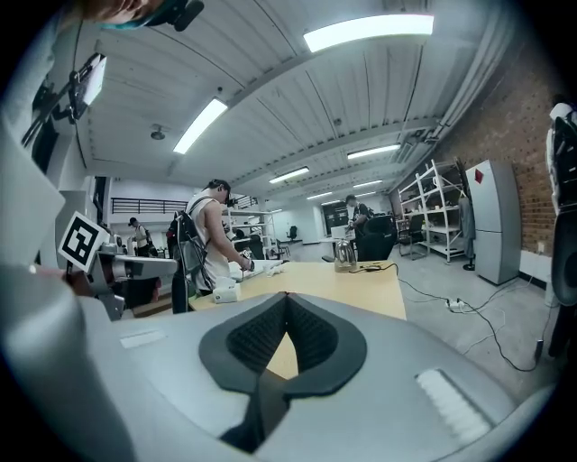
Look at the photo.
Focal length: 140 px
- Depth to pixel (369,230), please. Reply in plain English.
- Depth: 1.02 metres.
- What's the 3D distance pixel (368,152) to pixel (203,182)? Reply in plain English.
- They're about 4.35 metres apart.
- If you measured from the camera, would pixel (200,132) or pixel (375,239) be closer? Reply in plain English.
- I'd say pixel (375,239).
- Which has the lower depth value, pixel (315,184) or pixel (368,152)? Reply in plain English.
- Should be pixel (368,152).
